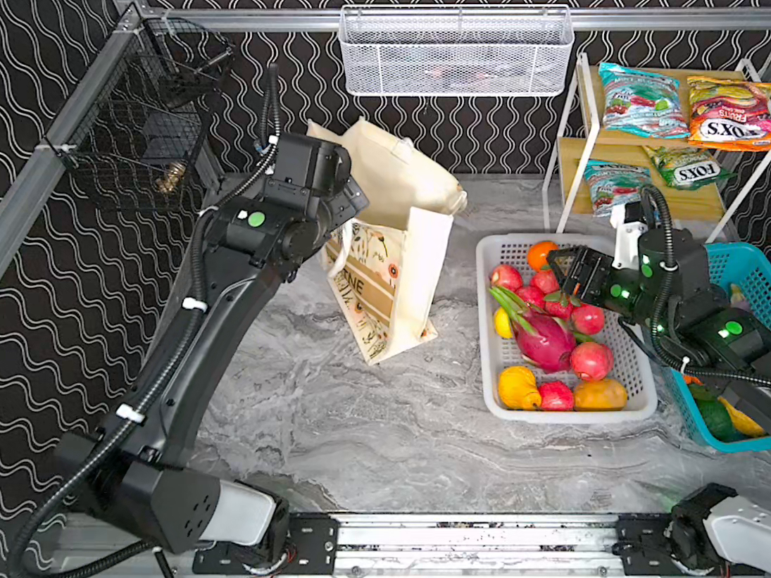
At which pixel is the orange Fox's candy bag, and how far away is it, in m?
(726, 114), 0.801 m
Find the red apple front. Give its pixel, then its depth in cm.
(553, 396), 83.3 cm
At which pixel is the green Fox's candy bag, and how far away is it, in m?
(683, 169), 0.978 m
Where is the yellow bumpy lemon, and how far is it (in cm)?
(517, 388), 84.4 cm
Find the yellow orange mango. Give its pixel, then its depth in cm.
(607, 393), 84.3 cm
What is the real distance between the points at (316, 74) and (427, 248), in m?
0.483
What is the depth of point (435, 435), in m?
0.865
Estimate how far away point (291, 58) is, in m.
1.039
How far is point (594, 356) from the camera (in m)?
0.838
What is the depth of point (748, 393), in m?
0.499
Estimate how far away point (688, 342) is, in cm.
54.1
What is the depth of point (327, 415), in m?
0.883
